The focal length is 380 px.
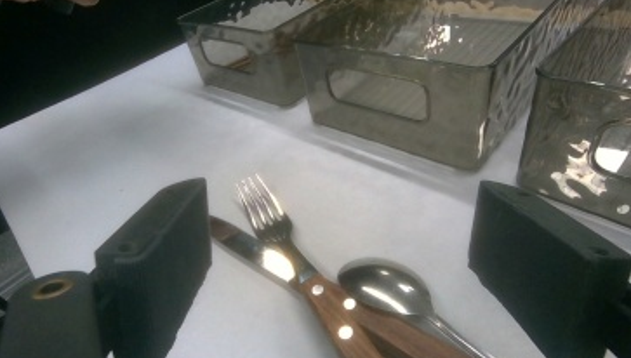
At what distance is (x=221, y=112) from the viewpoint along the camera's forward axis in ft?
1.258

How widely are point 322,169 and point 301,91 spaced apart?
112mm

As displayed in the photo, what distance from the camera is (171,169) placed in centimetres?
32.3

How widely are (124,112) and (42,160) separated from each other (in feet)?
0.322

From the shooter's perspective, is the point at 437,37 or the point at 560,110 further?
the point at 437,37

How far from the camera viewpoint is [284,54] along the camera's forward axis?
1.084 feet

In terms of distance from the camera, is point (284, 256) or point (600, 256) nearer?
point (600, 256)

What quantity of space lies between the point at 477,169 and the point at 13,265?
166.2 centimetres

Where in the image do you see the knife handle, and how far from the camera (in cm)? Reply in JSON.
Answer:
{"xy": [346, 315], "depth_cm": 17.2}

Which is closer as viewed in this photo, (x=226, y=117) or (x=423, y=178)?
(x=423, y=178)

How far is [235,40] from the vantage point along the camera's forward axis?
13.71 inches

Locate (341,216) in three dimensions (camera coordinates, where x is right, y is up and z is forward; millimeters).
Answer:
(17, -24, 247)

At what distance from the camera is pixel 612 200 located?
196 millimetres

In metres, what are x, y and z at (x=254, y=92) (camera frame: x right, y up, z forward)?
(-0.062, 0.088, 0.382)

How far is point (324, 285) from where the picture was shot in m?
0.189

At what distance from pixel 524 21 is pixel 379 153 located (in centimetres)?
26.2

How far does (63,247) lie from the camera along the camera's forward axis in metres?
0.271

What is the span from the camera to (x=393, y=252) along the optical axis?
218 millimetres
